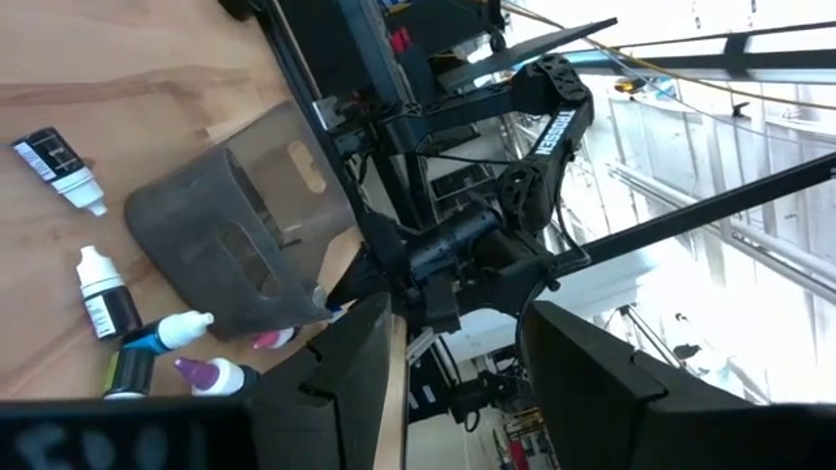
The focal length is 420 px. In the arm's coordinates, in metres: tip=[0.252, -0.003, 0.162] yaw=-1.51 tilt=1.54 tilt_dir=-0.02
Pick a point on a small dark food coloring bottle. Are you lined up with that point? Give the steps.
Small dark food coloring bottle: pixel (128, 376)
Going straight down, the gripper lands at: (9, 463)
Offset right in the picture: about 0.005 m
Offset up in the picture: about 0.040 m
Picture right, in the arm's axes = (cos(yaw), sin(yaw)) = (cos(-1.51), sin(-1.51)) = (0.061, -0.998)
Picture up, in the arm's axes = (-sin(yaw), cos(yaw)) = (0.998, 0.061)
Move = offset right * picture right + offset up * picture up = 0.005 * (0.061, -0.998) + 0.040 * (0.998, 0.061) = (0.040, -0.003) m
New position = tip + move = (0.252, -0.003) + (0.040, -0.003) = (0.292, -0.006) m
Length of the move = sqrt(0.040^2 + (-0.003)^2) = 0.040 m
Lined up (within 0.02 m)? 0.040 >= 0.02, so no
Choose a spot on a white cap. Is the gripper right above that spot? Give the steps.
White cap: pixel (99, 278)
Going straight down, the gripper lands at: (9, 463)
Offset right in the picture: about -0.031 m, after correcting for the viewing angle (in raw pixels, the point is right of the landing spot)
Offset up in the picture: about 0.063 m
Picture right, in the arm's axes = (cos(yaw), sin(yaw)) = (cos(-1.51), sin(-1.51)) = (0.061, -0.998)
Picture up, in the arm's axes = (-sin(yaw), cos(yaw)) = (0.998, 0.061)
Move = offset right * picture right + offset up * picture up = -0.031 * (0.061, -0.998) + 0.063 * (0.998, 0.061) = (0.061, 0.035) m
New position = tip + move = (0.252, -0.003) + (0.061, 0.035) = (0.313, 0.032) m
Length of the move = sqrt(0.061^2 + 0.035^2) = 0.070 m
Lined up (within 0.02 m)? 0.070 >= 0.02, so no
